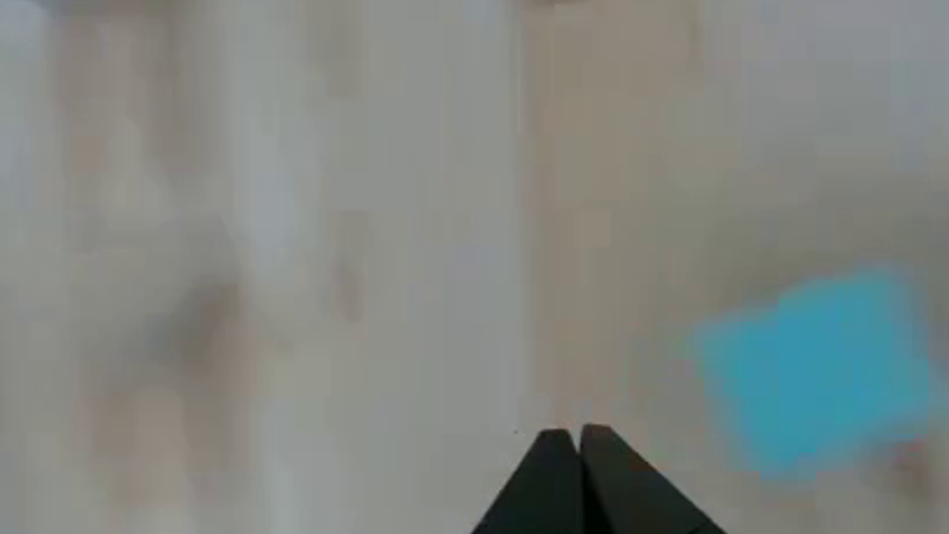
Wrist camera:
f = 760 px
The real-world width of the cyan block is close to 4 cm.
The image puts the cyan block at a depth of 16 cm.
